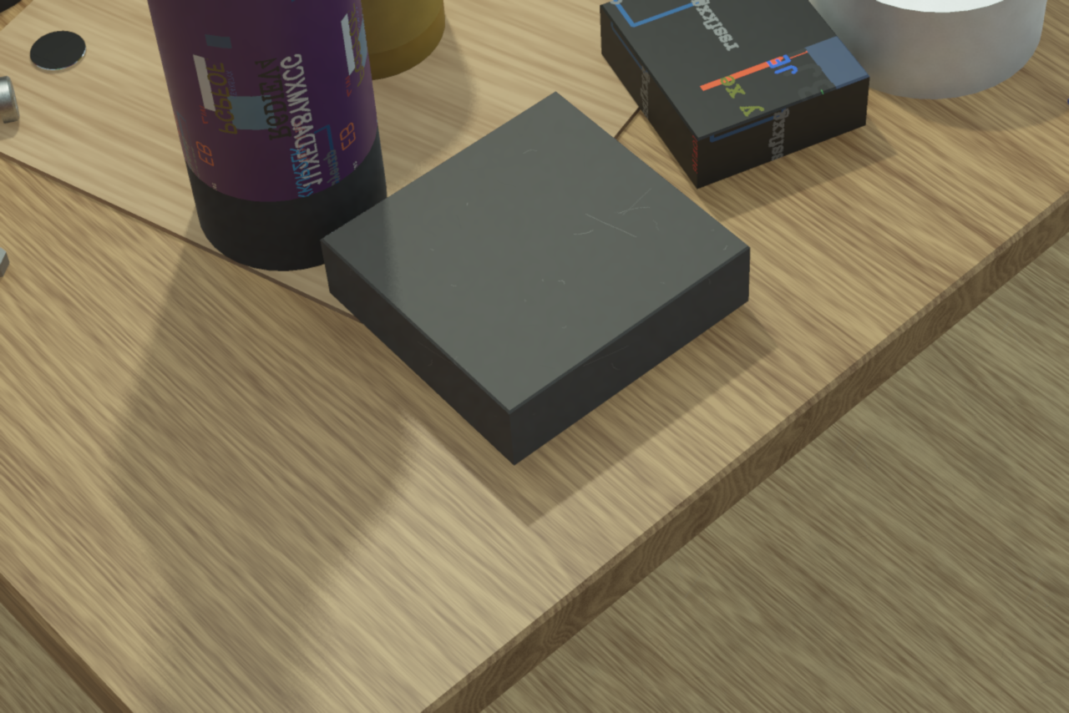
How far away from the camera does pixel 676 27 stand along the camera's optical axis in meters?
0.959

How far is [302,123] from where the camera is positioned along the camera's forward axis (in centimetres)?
86.7

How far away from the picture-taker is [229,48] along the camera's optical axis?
2.733ft

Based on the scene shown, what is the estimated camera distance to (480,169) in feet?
2.987

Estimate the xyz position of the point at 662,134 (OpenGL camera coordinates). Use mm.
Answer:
(52, 89, -956)

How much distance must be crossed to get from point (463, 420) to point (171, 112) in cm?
20.4

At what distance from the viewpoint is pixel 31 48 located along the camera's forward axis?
1.009m

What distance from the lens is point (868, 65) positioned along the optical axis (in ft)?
3.178

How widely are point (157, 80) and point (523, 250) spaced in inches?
8.08

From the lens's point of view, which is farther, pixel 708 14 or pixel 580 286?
pixel 708 14

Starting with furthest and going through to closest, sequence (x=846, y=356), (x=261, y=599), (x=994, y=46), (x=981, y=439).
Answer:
(x=981, y=439), (x=994, y=46), (x=846, y=356), (x=261, y=599)

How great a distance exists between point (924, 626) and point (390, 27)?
936 millimetres

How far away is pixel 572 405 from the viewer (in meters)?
0.862

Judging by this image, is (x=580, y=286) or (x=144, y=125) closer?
(x=580, y=286)

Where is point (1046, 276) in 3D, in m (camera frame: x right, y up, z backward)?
(0.426, 0.066, -1.980)

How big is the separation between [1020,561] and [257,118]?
42.56 inches

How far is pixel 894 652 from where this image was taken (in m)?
1.759
